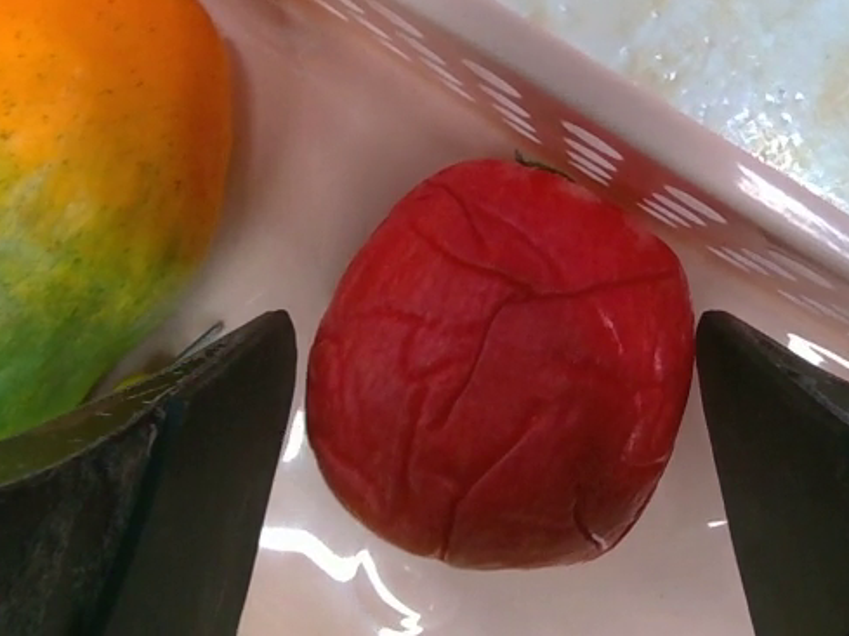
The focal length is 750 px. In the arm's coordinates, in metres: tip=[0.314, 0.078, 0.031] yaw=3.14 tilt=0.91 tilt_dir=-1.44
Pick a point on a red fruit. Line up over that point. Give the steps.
Red fruit: pixel (502, 365)
Spot straight below the gripper: (496, 327)
Error right in the image ~ 0.009 m
Error up in the image ~ 0.000 m
Image right, in the arm's axes = (cos(yaw), sin(yaw)) = (cos(3.14), sin(3.14)) = (-1.000, 0.002)
Image up, in the arm's axes = (-sin(yaw), cos(yaw)) = (-0.002, -1.000)
Move = error right * image right + error up * image up = 0.009 * (-1.000, 0.002) + 0.000 * (-0.002, -1.000) = (-0.009, 0.000) m
New position = tip + move = (0.314, 0.078) + (-0.009, 0.000) = (0.305, 0.078) m
Length of the move = sqrt((-0.009)**2 + 0.000**2) = 0.009 m
Lined up before the move (within 0.02 m)? 0.009 < 0.02, so yes
